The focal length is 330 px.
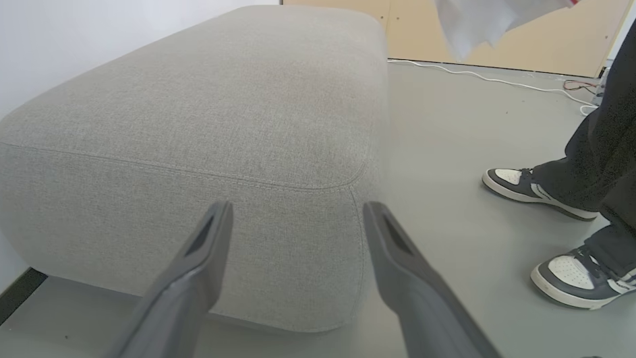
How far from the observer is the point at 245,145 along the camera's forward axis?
360 mm

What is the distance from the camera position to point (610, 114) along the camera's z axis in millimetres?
631

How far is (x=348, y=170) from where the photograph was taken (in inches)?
14.37

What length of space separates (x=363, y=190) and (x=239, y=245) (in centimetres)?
14.7

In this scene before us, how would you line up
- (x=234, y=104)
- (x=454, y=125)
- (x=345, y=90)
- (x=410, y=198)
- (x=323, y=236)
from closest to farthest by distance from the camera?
1. (x=323, y=236)
2. (x=234, y=104)
3. (x=345, y=90)
4. (x=410, y=198)
5. (x=454, y=125)

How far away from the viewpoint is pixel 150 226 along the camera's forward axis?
368 millimetres

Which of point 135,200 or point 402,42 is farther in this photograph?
point 402,42

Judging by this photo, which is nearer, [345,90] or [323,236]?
[323,236]

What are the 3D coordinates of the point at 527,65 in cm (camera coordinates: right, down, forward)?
(108.8, -59.4, 173.0)

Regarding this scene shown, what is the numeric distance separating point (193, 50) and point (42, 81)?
252 mm

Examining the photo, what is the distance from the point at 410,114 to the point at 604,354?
901 mm

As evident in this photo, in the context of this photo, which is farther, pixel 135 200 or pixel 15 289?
pixel 15 289

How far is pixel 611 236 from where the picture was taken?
61.5 cm

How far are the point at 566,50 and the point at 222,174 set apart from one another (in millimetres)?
1995

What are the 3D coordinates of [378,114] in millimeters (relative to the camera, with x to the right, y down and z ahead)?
(90, -96, 502)

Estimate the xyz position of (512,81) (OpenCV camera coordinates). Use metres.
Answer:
(0.947, -0.478, 1.627)

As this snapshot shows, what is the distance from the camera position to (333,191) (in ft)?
1.14

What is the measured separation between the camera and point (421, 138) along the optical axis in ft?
3.67

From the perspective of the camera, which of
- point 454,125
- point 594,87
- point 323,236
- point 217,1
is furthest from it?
point 594,87

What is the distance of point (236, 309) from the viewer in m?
0.43

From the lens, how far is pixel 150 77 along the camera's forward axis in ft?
1.53

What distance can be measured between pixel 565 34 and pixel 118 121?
2.02 meters

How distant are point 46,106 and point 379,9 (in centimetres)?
160.4
